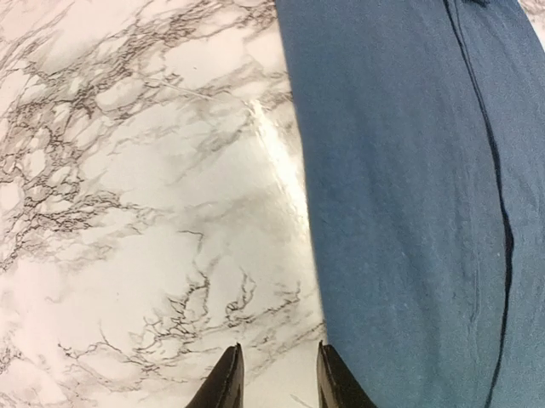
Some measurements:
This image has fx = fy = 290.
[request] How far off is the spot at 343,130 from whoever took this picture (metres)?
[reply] 0.168
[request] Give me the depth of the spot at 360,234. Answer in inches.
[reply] 6.5
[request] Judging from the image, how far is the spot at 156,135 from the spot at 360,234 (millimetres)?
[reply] 142
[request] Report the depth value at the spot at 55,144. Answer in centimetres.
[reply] 17.0
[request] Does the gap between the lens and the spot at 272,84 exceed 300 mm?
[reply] no
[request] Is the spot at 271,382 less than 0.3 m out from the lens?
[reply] yes
